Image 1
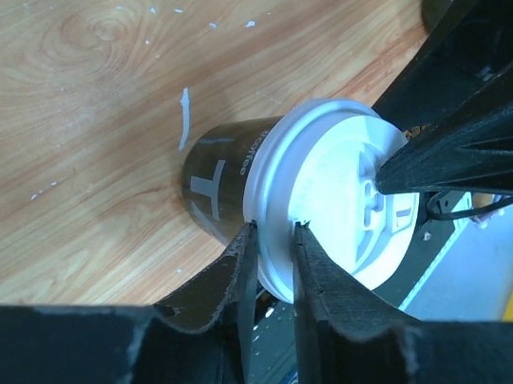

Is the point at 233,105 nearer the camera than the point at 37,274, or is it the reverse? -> point at 37,274
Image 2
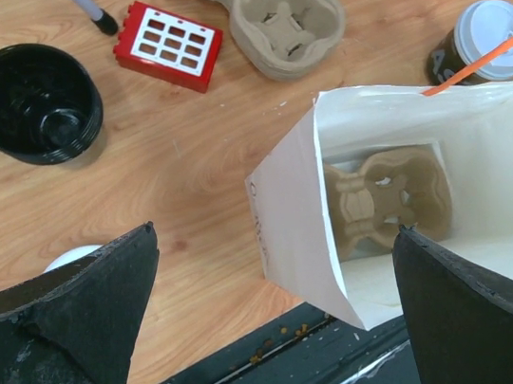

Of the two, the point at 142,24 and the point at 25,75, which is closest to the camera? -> point at 25,75
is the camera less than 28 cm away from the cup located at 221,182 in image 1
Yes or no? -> yes
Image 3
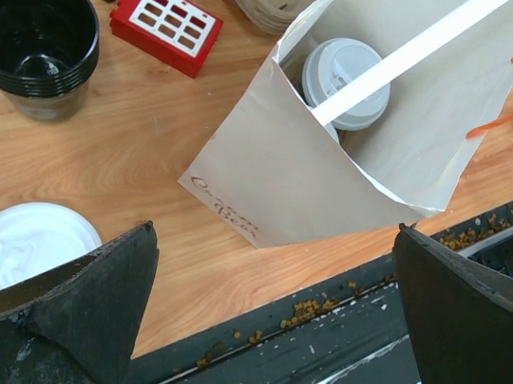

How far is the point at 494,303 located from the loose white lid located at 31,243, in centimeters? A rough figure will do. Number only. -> 34
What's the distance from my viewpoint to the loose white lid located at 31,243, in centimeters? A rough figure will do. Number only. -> 34
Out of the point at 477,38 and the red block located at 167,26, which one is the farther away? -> red block located at 167,26
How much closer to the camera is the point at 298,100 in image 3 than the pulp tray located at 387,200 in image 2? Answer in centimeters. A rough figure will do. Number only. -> 29
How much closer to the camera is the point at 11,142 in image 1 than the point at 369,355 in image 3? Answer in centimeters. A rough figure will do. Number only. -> 28
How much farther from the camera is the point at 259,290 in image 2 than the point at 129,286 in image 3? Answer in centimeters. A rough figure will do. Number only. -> 32
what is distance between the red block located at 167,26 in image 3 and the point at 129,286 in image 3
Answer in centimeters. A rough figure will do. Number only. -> 36
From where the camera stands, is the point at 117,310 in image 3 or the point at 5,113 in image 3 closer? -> point at 117,310 in image 3
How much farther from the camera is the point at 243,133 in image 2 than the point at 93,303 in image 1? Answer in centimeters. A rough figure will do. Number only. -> 25
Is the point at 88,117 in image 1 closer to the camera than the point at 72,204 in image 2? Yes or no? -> yes
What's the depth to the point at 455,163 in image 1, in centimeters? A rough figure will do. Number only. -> 15
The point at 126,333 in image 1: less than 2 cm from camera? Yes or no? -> no
